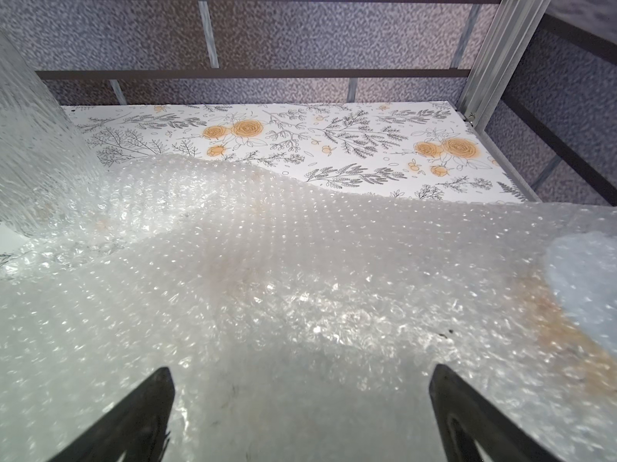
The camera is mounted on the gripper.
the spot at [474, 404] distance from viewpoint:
7.7 cm
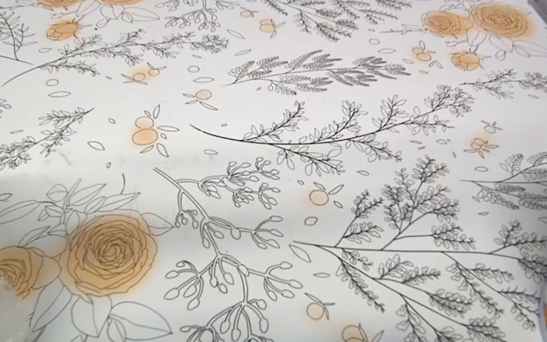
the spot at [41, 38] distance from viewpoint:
29.1 cm
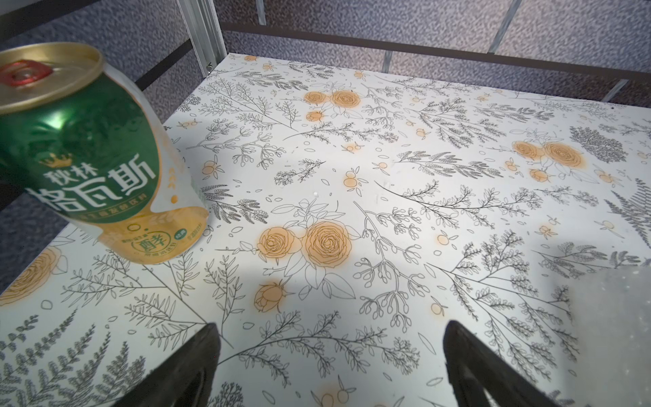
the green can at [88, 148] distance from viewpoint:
9.5 cm
